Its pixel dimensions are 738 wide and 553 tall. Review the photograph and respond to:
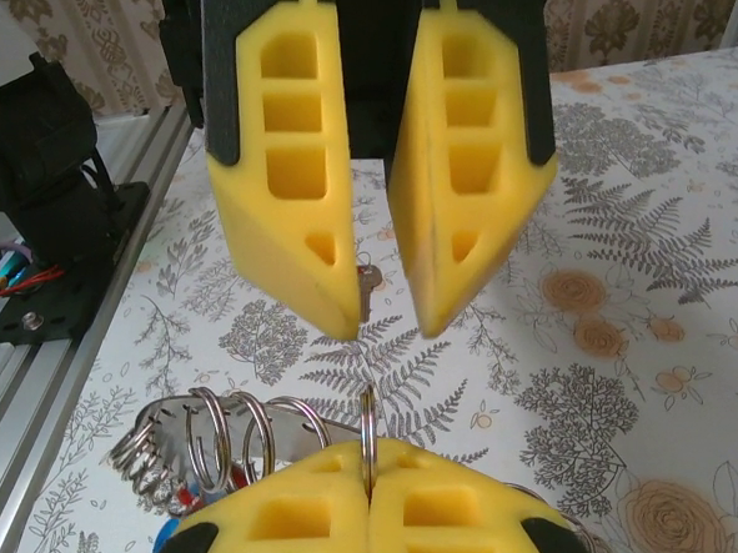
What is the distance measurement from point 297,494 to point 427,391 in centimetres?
21.2

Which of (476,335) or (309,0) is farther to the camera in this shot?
(476,335)

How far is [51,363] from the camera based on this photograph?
1.066ft

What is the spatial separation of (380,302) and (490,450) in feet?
0.402

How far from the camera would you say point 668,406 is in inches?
9.89

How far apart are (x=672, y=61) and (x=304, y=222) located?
2.136 feet

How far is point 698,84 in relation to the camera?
517 millimetres

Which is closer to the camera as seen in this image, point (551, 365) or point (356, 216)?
point (551, 365)

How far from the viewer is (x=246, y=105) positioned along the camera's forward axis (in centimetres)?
8.9

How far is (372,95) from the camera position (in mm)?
139

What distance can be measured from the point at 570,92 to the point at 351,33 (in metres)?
0.493

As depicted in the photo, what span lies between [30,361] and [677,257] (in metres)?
0.447

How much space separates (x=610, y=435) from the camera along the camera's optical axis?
0.800ft

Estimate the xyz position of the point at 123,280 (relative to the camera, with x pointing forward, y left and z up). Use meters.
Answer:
(0.384, 0.196, -0.003)

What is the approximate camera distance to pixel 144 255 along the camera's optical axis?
0.403m

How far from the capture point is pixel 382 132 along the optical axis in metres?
0.146

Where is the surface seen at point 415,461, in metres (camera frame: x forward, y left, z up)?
(0.081, -0.008, -0.031)

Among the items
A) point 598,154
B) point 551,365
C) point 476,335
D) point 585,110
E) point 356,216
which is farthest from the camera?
point 585,110

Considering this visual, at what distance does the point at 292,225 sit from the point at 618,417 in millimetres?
232

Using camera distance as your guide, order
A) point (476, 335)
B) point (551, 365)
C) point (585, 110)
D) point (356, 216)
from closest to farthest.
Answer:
point (551, 365)
point (476, 335)
point (356, 216)
point (585, 110)

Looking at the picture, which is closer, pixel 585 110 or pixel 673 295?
pixel 673 295

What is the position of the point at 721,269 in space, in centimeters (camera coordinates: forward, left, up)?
(31.8, -23.0, 0.5)

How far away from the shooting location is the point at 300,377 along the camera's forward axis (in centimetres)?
29.2
